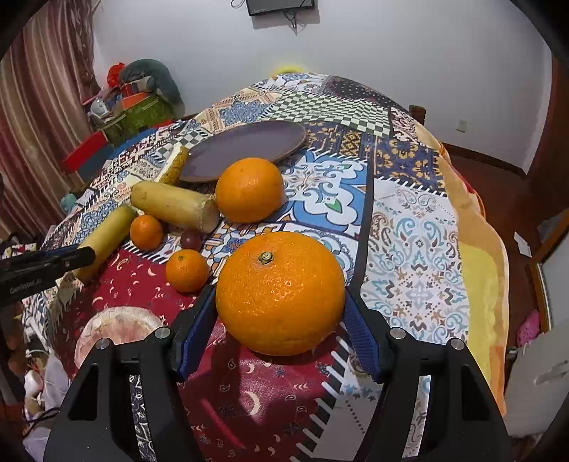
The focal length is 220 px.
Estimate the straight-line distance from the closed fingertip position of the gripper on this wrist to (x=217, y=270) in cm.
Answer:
6.2

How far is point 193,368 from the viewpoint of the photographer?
0.220 ft

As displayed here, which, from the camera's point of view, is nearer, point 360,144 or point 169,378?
point 169,378

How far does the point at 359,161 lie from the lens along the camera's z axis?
251 mm

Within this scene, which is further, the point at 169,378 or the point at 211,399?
the point at 211,399

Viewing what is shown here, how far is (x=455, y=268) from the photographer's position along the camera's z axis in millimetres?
147

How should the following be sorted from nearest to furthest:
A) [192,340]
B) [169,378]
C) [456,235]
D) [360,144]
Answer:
1. [169,378]
2. [192,340]
3. [456,235]
4. [360,144]

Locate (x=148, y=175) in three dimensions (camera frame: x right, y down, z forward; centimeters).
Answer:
(-21.5, -9.9, 30.9)

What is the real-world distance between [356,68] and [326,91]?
931mm

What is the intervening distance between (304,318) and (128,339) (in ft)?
0.392

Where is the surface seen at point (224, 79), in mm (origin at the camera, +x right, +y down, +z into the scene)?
(-379, -1115, 1244)

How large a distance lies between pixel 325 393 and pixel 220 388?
5.9 cm

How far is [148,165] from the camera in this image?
0.315 metres

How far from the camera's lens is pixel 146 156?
0.322 metres

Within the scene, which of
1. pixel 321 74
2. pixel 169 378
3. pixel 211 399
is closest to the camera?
pixel 169 378

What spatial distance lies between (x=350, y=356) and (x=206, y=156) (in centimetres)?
31.6

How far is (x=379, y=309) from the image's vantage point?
0.137 m

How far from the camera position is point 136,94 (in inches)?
44.03

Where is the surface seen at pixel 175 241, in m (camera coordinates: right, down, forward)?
(-0.101, 0.006, 0.201)

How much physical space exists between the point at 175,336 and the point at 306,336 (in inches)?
2.11

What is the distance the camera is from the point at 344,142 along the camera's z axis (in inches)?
11.03

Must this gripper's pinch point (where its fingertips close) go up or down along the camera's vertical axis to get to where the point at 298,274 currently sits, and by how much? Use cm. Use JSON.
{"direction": "up", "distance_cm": 2.1}

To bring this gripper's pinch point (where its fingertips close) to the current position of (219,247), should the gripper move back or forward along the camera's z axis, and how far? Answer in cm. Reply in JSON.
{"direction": "forward", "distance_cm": 5.4}

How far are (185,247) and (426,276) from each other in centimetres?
20.7

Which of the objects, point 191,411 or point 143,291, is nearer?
point 191,411

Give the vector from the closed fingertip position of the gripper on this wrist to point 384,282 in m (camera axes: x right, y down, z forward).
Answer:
(0.080, -0.001, 0.023)

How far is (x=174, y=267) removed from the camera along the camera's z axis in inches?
5.73
